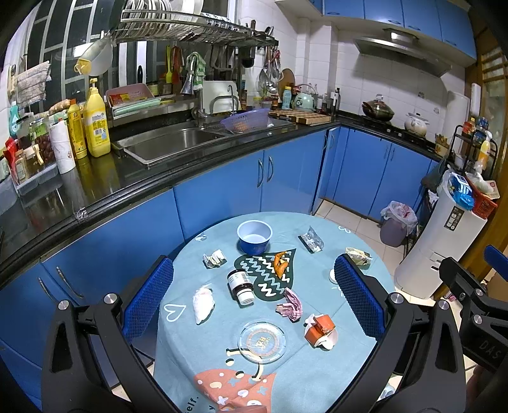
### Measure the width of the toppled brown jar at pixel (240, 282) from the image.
1.8 inches wide.

